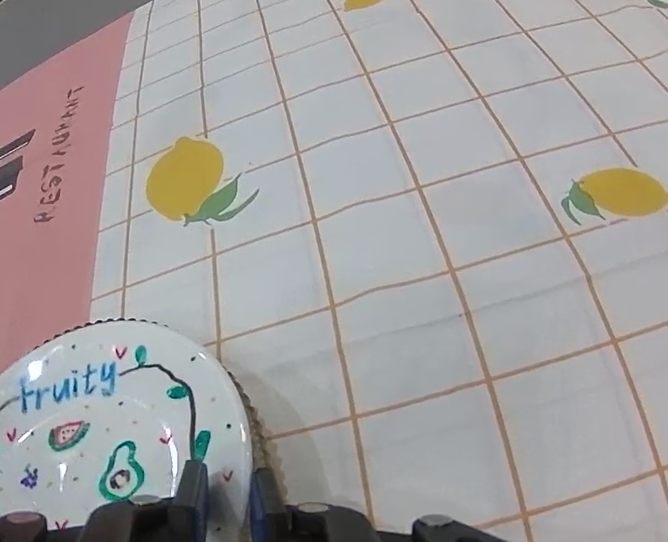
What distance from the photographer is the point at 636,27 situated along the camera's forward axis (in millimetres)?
275

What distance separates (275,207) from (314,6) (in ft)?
0.634

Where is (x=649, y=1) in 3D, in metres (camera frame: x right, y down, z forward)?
(0.208, -0.176, 0.287)

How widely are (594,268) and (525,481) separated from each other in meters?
0.085

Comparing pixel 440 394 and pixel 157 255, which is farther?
pixel 157 255

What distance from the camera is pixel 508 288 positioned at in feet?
0.673

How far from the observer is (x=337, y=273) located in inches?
9.07

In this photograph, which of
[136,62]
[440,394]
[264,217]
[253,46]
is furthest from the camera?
[136,62]

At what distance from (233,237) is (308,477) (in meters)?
0.120

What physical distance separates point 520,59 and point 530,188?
0.096 metres

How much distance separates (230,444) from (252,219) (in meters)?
0.136

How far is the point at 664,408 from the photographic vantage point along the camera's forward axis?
6.40 inches

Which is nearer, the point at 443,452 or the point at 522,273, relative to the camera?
the point at 443,452

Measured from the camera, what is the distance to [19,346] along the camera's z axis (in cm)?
26.0

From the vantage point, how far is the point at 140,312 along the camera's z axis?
24.8 centimetres

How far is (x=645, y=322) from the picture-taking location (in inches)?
7.14

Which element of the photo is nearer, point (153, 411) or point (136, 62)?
point (153, 411)

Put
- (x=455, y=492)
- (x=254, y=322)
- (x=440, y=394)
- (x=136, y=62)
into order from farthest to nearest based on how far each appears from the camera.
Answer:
1. (x=136, y=62)
2. (x=254, y=322)
3. (x=440, y=394)
4. (x=455, y=492)

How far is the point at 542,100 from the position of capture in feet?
0.847

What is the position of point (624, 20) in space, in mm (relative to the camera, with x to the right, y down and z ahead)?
(179, -153, 280)

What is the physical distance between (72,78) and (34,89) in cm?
5.8

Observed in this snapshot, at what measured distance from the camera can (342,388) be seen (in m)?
0.199

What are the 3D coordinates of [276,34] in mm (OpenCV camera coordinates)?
(-33, -162, 358)
